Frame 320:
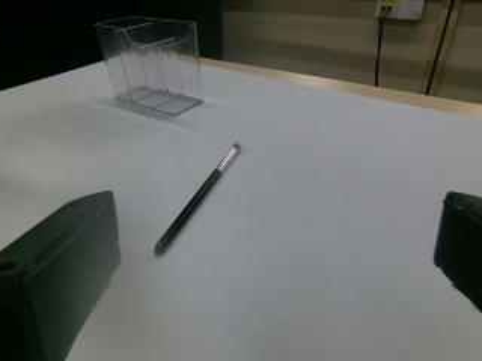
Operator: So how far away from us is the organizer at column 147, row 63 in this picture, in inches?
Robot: 15.4
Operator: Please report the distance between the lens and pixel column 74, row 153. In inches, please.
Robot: 13.7
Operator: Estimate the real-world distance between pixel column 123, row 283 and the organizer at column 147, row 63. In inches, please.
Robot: 10.9
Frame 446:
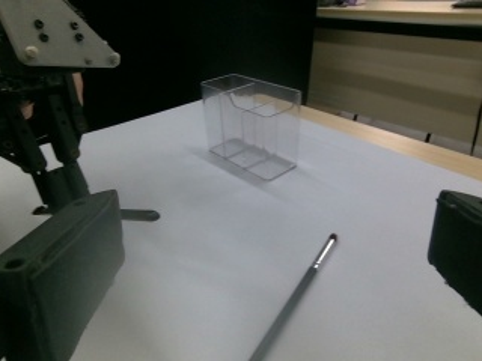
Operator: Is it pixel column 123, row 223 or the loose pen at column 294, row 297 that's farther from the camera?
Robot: pixel column 123, row 223
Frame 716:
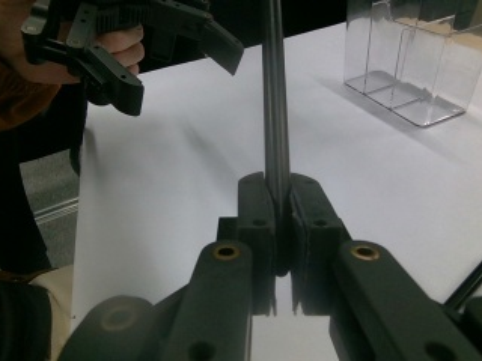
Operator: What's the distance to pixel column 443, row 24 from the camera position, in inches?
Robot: 11.7
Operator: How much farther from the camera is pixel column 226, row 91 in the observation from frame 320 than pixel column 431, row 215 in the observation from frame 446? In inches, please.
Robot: 5.7
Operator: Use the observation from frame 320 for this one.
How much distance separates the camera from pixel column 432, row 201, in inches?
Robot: 10.0
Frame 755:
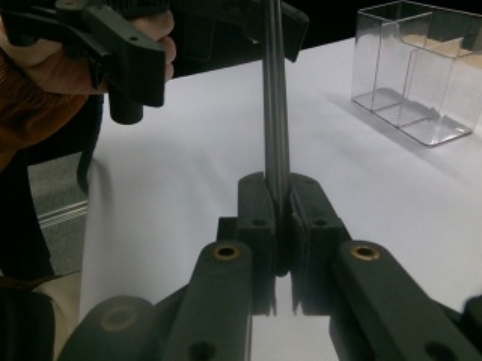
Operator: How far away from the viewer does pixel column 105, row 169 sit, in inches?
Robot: 13.7
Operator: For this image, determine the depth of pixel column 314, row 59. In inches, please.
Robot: 20.4
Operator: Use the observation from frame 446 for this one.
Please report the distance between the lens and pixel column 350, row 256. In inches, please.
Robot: 11.5
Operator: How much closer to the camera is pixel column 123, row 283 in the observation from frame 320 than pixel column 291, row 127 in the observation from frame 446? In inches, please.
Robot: 7.2
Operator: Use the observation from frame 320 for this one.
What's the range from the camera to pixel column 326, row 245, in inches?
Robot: 8.8
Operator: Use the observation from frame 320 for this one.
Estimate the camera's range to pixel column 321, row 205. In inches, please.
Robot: 10.2
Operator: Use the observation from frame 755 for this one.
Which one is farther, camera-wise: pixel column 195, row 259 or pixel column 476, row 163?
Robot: pixel column 476, row 163
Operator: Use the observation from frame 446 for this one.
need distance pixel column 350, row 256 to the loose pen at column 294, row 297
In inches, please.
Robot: 2.8
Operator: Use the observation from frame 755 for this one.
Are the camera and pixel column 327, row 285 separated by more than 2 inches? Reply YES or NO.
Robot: YES.
